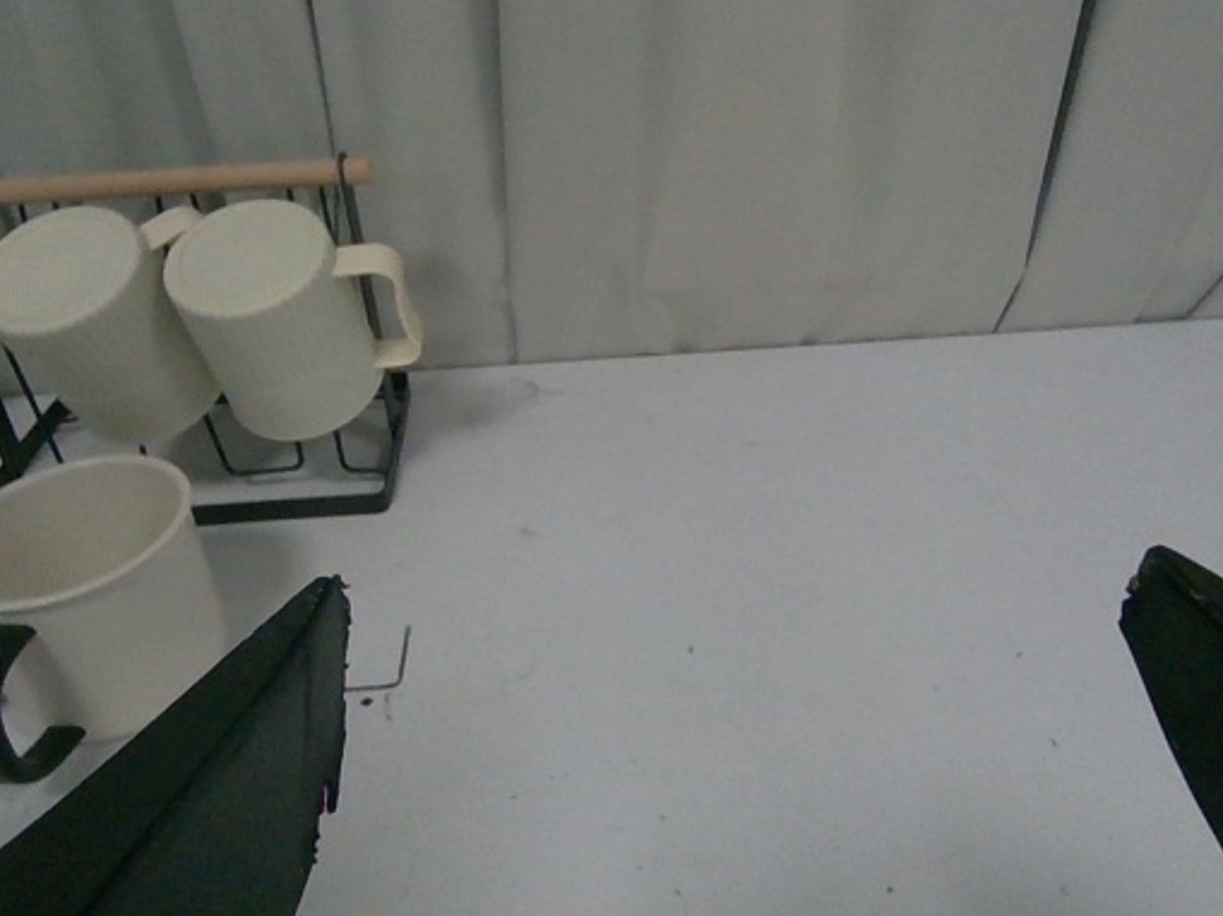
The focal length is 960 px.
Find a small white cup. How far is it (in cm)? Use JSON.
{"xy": [68, 289], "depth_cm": 42.4}
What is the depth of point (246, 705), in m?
0.078
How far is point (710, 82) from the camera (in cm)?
53.9
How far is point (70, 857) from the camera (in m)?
0.063
